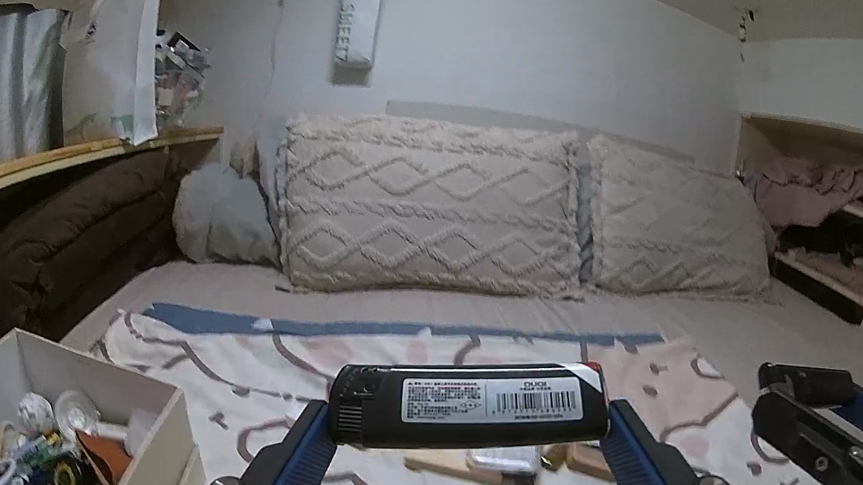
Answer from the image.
The distance between the lens and the white barcode label at pixel 553,398 is 11 cm.
At full length, the white barcode label at pixel 553,398 measures close to 5 cm.
